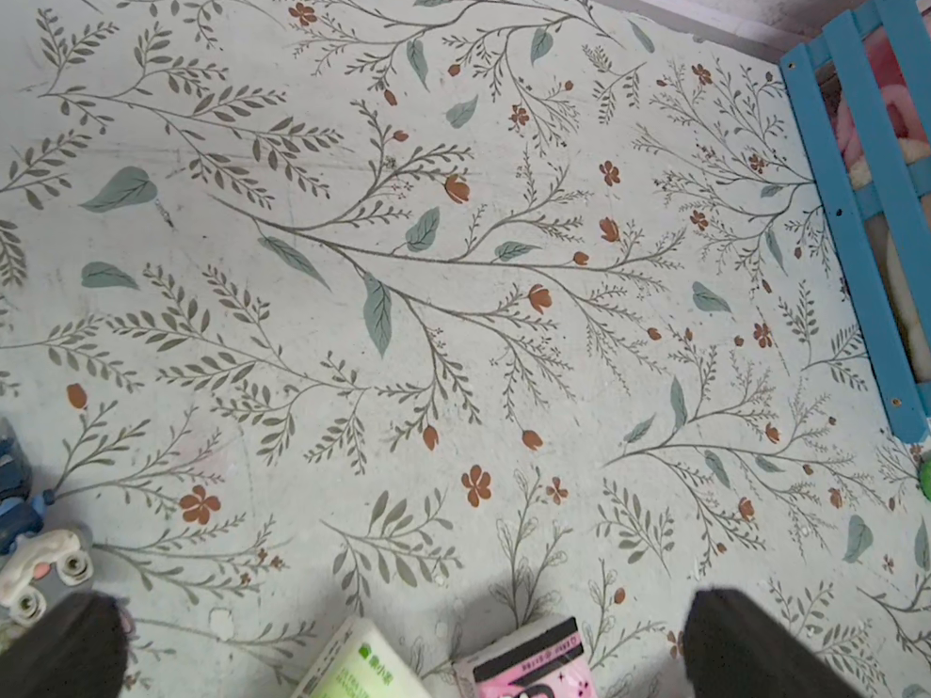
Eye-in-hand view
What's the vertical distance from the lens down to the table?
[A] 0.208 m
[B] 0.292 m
B
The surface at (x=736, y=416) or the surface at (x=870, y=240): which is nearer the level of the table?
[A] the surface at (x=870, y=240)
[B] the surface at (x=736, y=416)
B
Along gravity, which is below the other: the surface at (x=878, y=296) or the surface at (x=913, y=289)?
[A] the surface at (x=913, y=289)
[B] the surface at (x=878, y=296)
B
